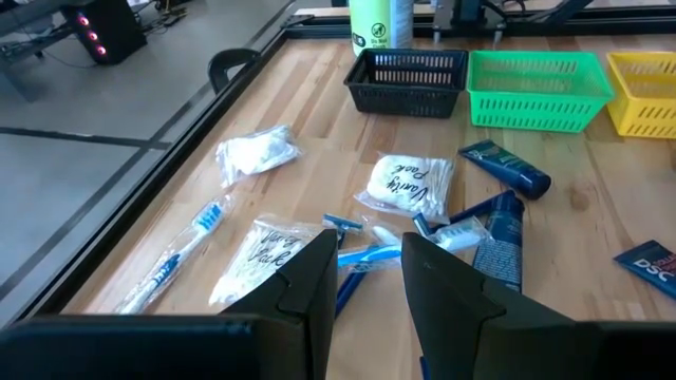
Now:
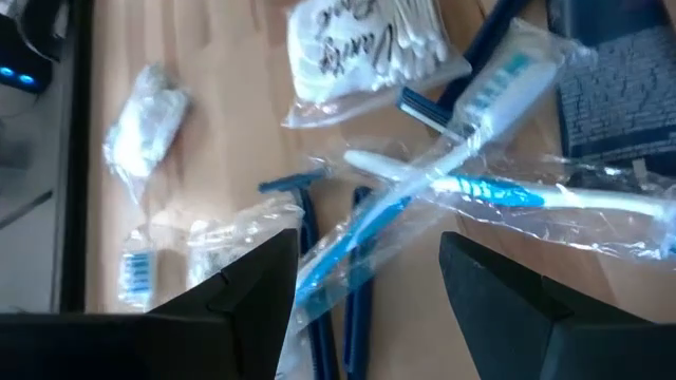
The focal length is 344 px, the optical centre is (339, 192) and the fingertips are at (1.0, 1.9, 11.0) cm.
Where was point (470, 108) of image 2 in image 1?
[442, 234]
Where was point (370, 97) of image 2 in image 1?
[401, 209]
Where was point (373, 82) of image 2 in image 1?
[405, 205]
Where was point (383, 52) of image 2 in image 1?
[418, 196]
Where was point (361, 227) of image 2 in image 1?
[372, 253]
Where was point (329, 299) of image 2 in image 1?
[343, 271]
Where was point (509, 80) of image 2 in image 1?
[462, 233]
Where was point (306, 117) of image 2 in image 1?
[367, 200]
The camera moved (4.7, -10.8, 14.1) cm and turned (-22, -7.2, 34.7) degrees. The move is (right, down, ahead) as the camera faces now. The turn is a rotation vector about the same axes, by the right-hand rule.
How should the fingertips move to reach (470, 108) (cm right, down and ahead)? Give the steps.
Same point in image 1: (442, 234)
Lens distortion: small
Corrected for the turn = (442, 234) rotated by (22, 7.2, -34.7) degrees = (462, 17)
Parallax in y = 17 - 108 = -91 px
Pixels from centre = 17 - 192 = -175 px
Depth = (focal length · move down - pixels from centre · move ahead) / parallax = (344 · (-10.8) - (-175) · 14.1) / (-91) = (-3715.2 - (-2467.5)) / (-91) = -1247.7 / (-91) = 13.7 cm
Right of the camera = (x - centre x) · depth / focal length = (470 - 339) · 13.7 / 344 = 5.2 cm
Down from the camera = (y - centre y) · depth / focal length = (108 - 192) · 13.7 / 344 = -3.3 cm
From the fingertips = (right, down, depth) - fingertips = (5.2, -3.3, 13.7) - (1.0, 1.9, 11.0) = (4.2, -5.2, 2.7) cm
Is that point where the fingertips would close? no
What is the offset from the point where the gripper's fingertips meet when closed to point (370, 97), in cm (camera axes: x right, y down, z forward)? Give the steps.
Same point in image 1: (401, 209)
Lens distortion: small
Corrected for the turn = (401, 209) rotated by (22, 7.2, -34.7) degrees = (408, 21)
Parallax in y = 21 - 97 = -76 px
Pixels from centre = 21 - 192 = -171 px
Depth = (focal length · move down - pixels from centre · move ahead) / parallax = (344 · (-10.8) - (-171) · 14.1) / (-76) = (-3715.2 - (-2411.1)) / (-76) = -1304.1 / (-76) = 17.2 cm
Right of the camera = (x - centre x) · depth / focal length = (370 - 339) · 17.2 / 344 = 1.5 cm
Down from the camera = (y - centre y) · depth / focal length = (97 - 192) · 17.2 / 344 = -4.8 cm
From the fingertips = (right, down, depth) - fingertips = (1.5, -4.8, 17.2) - (1.0, 1.9, 11.0) = (0.5, -6.7, 6.2) cm
Is that point where the fingertips would close? no
